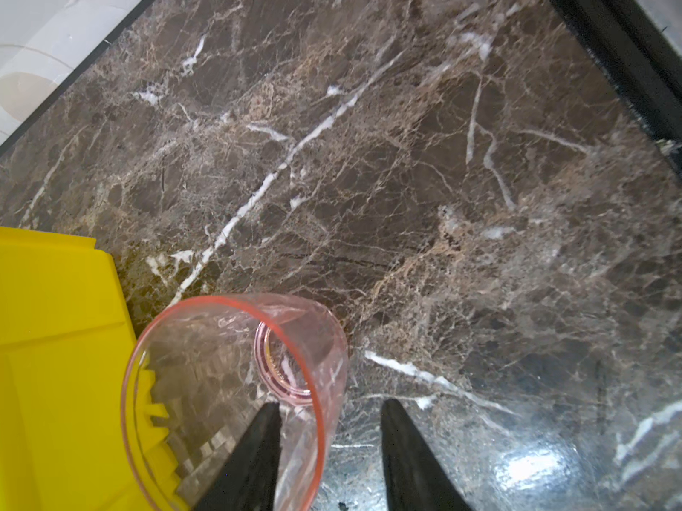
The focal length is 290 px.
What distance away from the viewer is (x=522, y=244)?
0.523 feet

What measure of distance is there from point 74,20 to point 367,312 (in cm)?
34.3

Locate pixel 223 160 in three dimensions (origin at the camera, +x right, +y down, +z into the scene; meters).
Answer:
(-0.085, -0.065, 0.205)

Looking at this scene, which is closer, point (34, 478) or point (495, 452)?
point (34, 478)

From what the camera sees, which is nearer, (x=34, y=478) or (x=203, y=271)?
(x=34, y=478)

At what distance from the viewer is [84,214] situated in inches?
9.26

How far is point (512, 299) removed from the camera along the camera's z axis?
0.160m

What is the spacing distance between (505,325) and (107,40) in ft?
1.222

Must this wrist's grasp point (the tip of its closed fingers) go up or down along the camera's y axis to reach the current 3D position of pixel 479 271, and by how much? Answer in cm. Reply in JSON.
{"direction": "up", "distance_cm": 4.1}

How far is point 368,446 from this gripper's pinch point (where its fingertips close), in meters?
0.104

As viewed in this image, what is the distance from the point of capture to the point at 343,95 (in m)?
0.184

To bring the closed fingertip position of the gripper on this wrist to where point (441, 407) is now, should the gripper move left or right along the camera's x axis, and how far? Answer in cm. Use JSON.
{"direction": "right", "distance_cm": 6.2}

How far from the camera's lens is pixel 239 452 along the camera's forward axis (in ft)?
0.229

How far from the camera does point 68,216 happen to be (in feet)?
0.787

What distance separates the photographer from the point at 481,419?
163 mm

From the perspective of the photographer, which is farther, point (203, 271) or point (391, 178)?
point (203, 271)

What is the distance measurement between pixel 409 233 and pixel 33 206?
0.331 m

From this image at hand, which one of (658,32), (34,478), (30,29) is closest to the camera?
(34,478)

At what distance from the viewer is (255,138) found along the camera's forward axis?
0.198 metres

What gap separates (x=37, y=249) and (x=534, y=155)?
0.295m

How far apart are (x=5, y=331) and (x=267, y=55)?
8.33 inches

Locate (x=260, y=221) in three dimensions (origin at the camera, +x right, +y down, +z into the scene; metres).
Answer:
(-0.056, -0.022, 0.197)

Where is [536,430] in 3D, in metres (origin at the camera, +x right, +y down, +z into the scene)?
(0.103, 0.087, 0.157)

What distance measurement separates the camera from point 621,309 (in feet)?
0.488

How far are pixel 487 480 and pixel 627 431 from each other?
0.072m

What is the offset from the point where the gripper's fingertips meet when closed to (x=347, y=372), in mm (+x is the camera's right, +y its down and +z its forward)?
(8, 18, 84)

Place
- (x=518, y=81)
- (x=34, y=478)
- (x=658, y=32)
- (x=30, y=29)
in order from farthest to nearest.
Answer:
(x=30, y=29) > (x=658, y=32) > (x=518, y=81) > (x=34, y=478)
